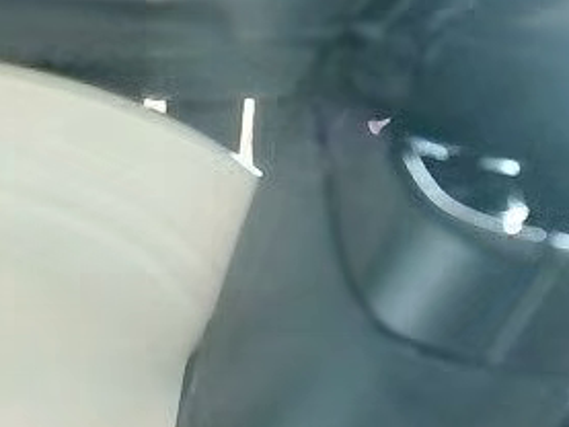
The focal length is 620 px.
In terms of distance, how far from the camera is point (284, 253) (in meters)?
0.068

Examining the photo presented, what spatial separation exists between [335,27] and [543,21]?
1.7 centimetres

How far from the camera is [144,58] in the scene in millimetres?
66

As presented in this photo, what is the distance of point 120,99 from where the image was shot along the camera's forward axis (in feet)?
0.234

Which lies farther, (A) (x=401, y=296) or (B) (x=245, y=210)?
(B) (x=245, y=210)

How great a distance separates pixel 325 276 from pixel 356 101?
17 mm

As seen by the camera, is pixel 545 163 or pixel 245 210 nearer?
pixel 545 163

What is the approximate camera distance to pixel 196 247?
9.0cm

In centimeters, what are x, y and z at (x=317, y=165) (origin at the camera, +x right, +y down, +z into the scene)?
(0.3, -0.5, 6.3)

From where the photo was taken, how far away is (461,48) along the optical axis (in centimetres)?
5.8

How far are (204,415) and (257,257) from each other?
0.024 meters

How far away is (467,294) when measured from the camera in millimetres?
53

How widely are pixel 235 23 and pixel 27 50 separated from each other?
22 millimetres

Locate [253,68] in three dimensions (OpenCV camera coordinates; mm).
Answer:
(-3, -15, 66)

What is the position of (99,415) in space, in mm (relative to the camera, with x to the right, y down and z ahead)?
(-33, 36, 105)

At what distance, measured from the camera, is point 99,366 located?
10.1cm

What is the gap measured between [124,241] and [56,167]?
1.6 cm

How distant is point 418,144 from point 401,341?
0.058 ft

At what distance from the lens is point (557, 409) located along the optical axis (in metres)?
0.065

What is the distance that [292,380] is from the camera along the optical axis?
0.220 feet
